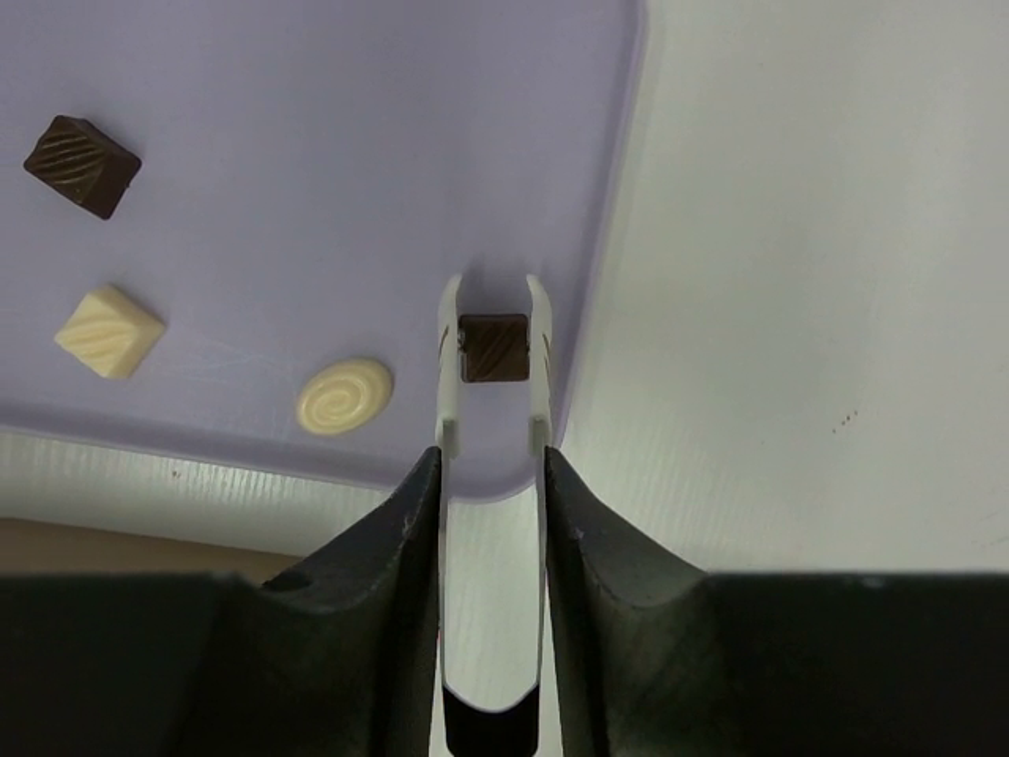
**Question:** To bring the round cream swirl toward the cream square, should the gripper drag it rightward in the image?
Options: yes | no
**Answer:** no

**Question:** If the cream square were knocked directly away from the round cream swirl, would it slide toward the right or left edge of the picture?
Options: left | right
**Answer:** left

